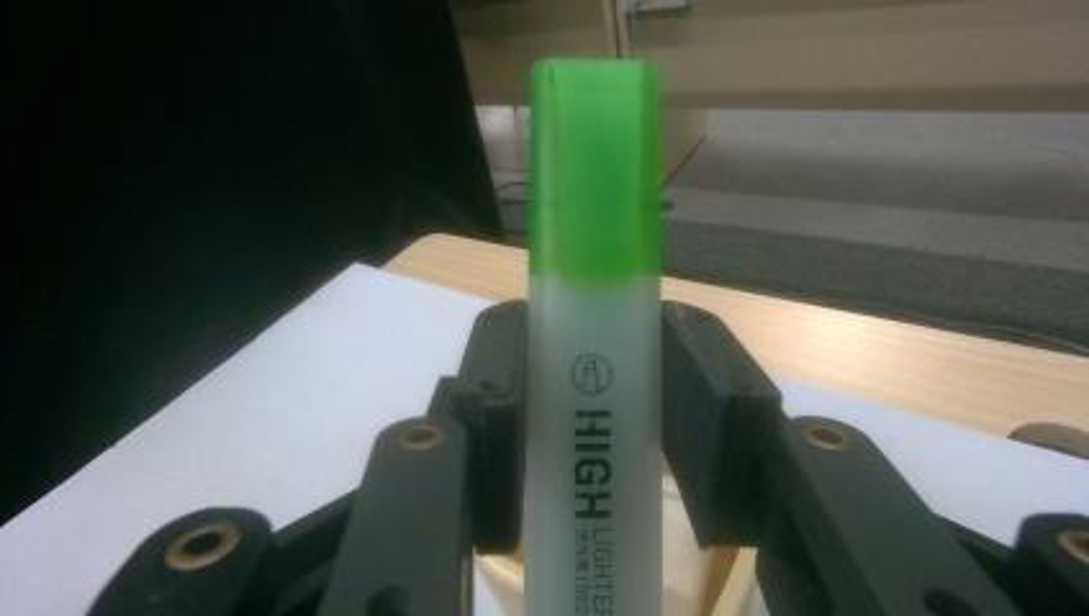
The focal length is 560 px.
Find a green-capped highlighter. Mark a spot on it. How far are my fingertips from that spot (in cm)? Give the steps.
Where the fingertips would meet: at (587, 340), depth ≈ 11.2 cm
Green-capped highlighter: at (594, 219), depth ≈ 8.1 cm
Ahead = object depth - fingertip depth = 8.1 - 11.2 = -3.1 cm
Right of the fingertips ≈ -0.1 cm
Down from the fingertips ≈ -1.9 cm
Distance = sqrt(ahead^2 + right^2 + down^2) = sqrt((-3.1)^2 + (-0.1)^2 + (-1.9)^2) = 3.6 cm
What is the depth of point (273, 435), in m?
0.388
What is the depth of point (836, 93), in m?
1.387
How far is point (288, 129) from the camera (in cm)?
122.6
